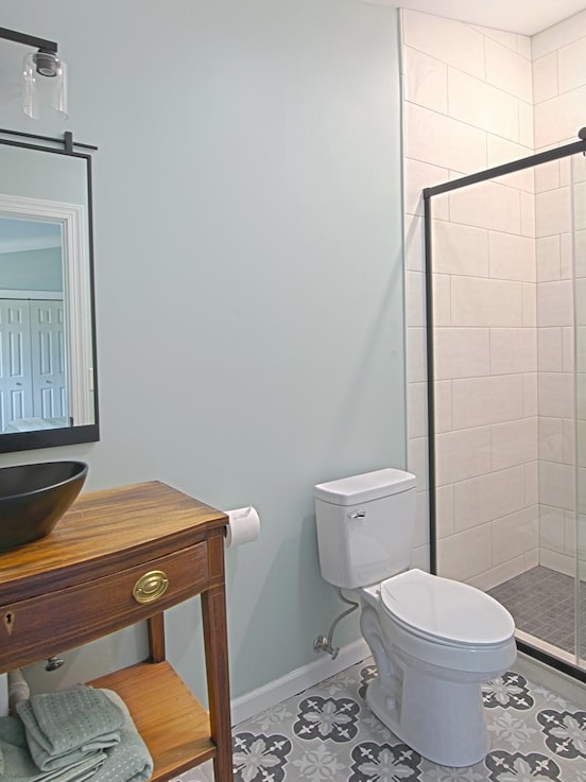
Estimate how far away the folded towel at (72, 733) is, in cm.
117.3
